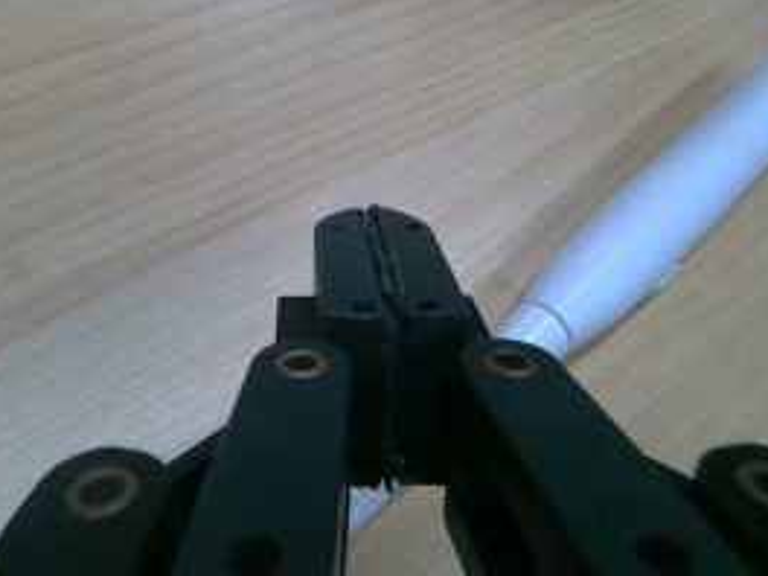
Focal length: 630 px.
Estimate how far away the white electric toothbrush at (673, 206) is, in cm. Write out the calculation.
True size ≈ 2.3 cm
Edge pixels: (641, 175), (703, 236)
Size in the image = √((703 − 641)² + (236 − 175)²) = 87 px
Distance = focal length × true size ÷ size in the image = 630 × 2.3 ÷ 87 = 16.7 cm
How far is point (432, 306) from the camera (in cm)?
8.0
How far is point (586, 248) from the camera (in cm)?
16.3
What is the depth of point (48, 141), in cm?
17.2
